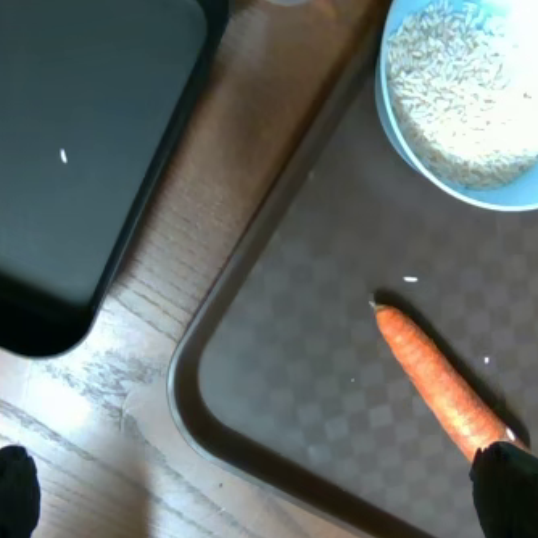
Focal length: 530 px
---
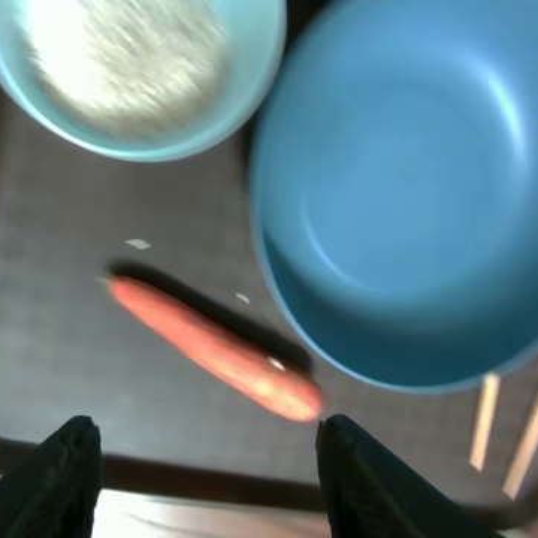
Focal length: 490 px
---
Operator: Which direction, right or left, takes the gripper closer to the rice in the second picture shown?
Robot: left
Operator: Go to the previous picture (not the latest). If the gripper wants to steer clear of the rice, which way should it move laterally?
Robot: left
